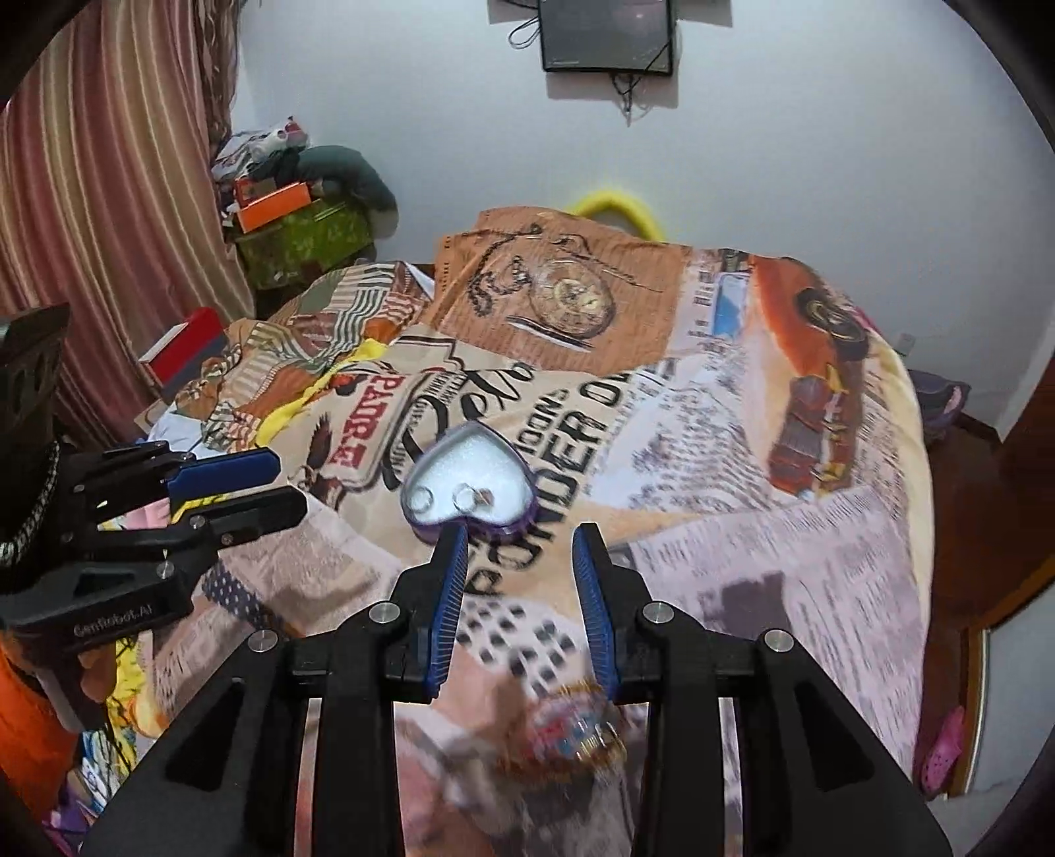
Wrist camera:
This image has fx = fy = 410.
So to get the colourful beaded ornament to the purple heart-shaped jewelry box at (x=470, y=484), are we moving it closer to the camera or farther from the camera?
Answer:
farther
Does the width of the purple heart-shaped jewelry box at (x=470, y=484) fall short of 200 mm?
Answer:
yes
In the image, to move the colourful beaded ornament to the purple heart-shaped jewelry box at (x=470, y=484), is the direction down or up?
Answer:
up
